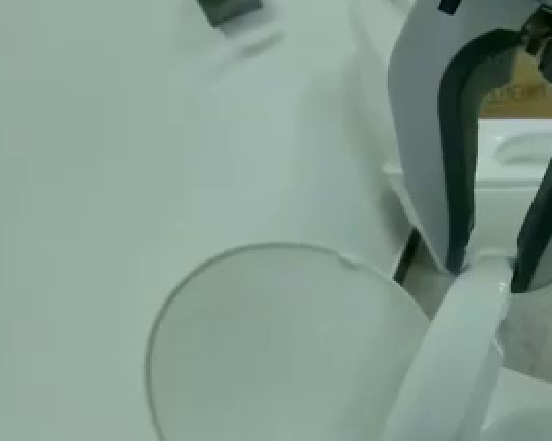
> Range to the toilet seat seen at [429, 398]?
7.7 centimetres
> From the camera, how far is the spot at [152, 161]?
56.6 centimetres
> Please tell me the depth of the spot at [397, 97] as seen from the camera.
10.4 centimetres
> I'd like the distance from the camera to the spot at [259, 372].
30.8 centimetres
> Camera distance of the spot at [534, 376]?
57.9 centimetres
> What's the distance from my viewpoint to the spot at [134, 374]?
49.4 centimetres
